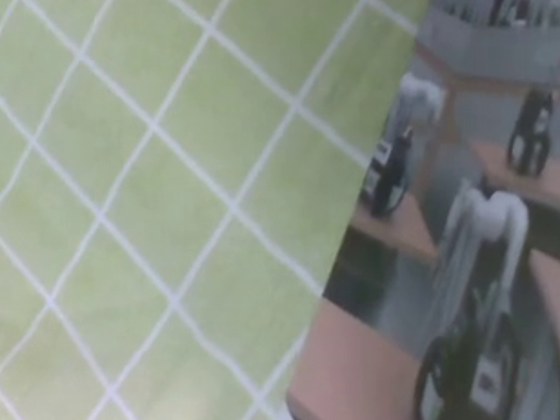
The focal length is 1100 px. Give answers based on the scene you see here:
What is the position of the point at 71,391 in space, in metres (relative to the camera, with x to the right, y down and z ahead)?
(-0.074, 0.064, 0.390)

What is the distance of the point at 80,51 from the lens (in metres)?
0.412

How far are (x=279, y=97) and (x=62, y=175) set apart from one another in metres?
0.100

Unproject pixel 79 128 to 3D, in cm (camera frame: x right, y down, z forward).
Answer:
(-7.5, -3.1, 40.8)

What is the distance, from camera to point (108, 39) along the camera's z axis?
40.4cm

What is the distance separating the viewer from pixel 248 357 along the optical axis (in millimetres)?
353

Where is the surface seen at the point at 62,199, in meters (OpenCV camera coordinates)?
(-0.081, -0.004, 0.409)

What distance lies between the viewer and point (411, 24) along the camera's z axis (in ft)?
1.088

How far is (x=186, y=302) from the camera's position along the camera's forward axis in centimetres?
37.0

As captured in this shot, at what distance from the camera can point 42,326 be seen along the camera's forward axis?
0.404 m

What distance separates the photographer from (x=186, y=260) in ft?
1.222

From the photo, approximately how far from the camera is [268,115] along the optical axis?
1.178ft

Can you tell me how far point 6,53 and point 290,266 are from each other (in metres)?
0.164

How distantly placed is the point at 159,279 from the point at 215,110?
0.061 m

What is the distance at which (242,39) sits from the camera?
369 millimetres

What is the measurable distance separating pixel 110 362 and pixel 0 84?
0.128 metres
